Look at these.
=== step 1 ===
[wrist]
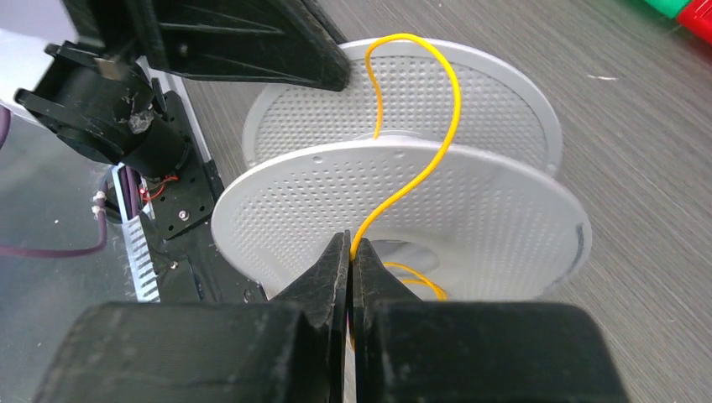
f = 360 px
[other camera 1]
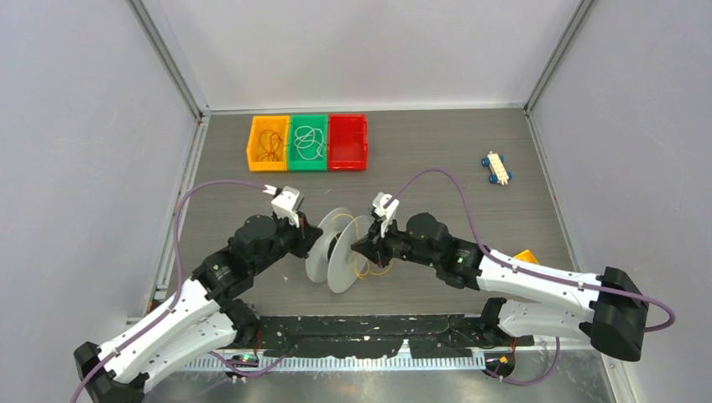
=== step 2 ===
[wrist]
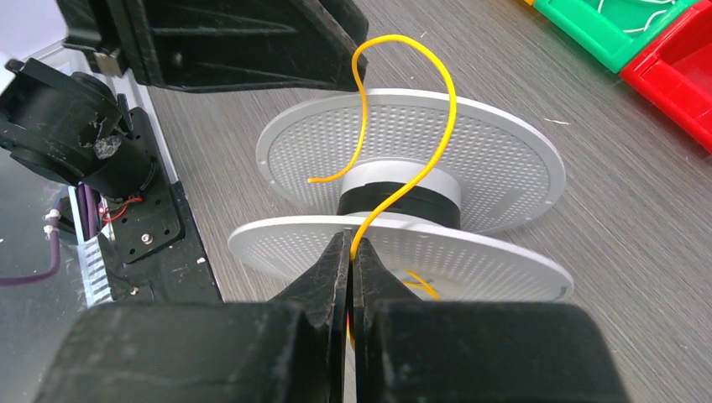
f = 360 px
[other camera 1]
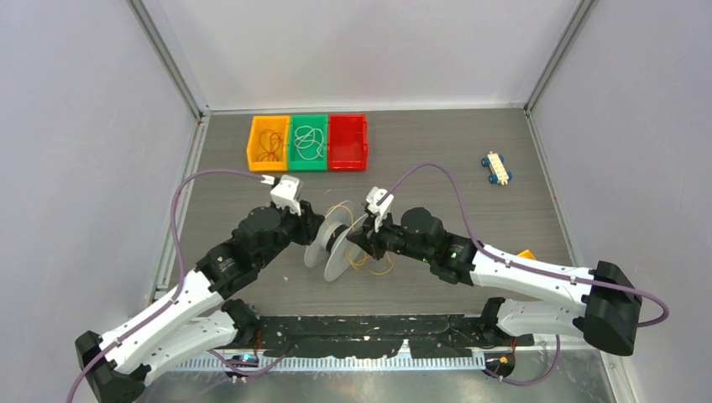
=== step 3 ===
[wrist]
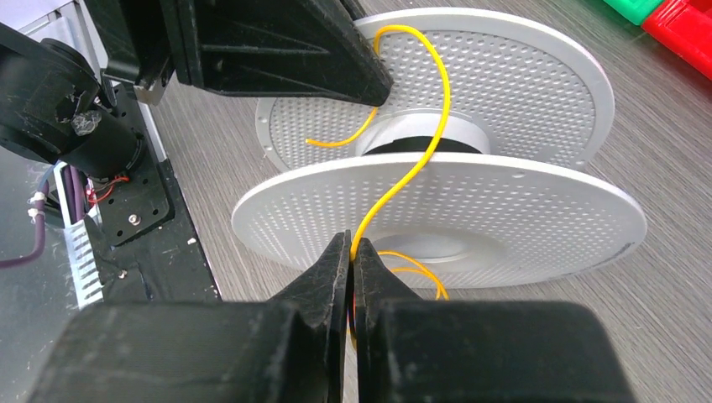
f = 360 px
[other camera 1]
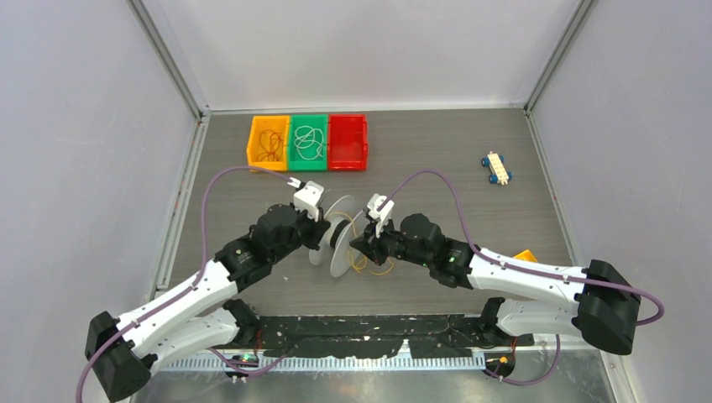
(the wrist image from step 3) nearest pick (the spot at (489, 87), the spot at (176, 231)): the spot at (489, 87)
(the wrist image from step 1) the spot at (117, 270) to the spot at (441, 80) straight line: 0.398 meters
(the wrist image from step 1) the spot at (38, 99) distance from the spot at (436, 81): 0.308 meters
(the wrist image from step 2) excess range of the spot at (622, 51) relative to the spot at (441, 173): 0.135 meters
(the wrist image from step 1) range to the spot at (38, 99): 0.281 meters
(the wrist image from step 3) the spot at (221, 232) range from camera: 0.343 meters
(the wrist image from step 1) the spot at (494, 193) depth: 0.143 meters
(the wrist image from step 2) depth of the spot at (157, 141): 0.436 meters
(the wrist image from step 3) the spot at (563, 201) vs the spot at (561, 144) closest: the spot at (563, 201)
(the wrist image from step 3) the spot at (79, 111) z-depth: 0.299 meters
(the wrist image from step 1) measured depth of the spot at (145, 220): 0.402 meters
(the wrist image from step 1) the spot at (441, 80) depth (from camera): 0.170 meters
